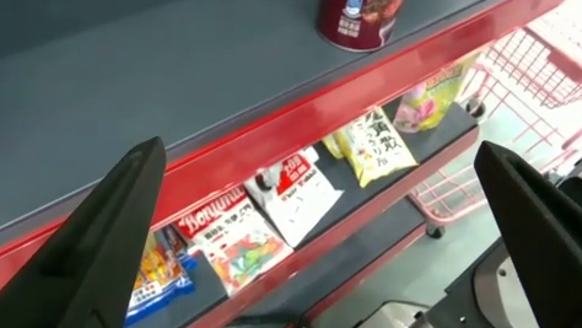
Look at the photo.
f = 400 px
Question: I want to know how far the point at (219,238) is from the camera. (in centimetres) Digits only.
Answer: 61.8

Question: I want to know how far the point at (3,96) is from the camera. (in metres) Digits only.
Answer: 0.270

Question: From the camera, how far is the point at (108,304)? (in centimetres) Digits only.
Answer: 8.7

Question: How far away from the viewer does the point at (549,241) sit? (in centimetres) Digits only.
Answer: 9.0

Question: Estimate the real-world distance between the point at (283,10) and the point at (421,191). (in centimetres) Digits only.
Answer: 105.9

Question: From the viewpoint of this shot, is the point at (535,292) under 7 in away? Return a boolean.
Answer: True

